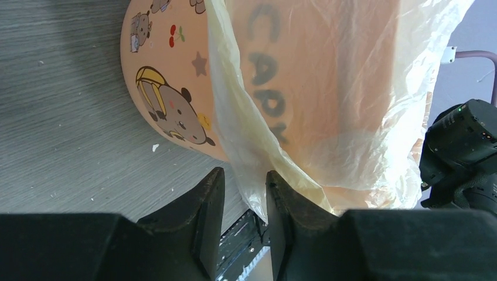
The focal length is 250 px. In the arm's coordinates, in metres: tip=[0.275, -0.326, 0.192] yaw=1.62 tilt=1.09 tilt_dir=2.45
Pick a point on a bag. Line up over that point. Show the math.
Bag: at (258, 175)
Spot straight below the gripper: (244, 172)
Offset right in the image ≈ 0.001 m
Offset up in the image ≈ -0.001 m
Image right, in the arm's axes = (cos(yaw), sin(yaw)) = (cos(1.62), sin(1.62)) = (-0.049, 0.999)
Image up, in the arm's axes = (-sin(yaw), cos(yaw)) = (-0.999, -0.049)
Move = offset right * image right + offset up * image up = 0.001 * (-0.049, 0.999) + (-0.001) * (-0.999, -0.049) = (0.001, 0.001) m
New position = tip + move = (0.275, -0.326) + (0.001, 0.001) = (0.276, -0.325) m
Length of the move = sqrt(0.001^2 + 0.001^2) = 0.001 m
Lined up already (within 0.02 m)? 0.001 < 0.02, so yes
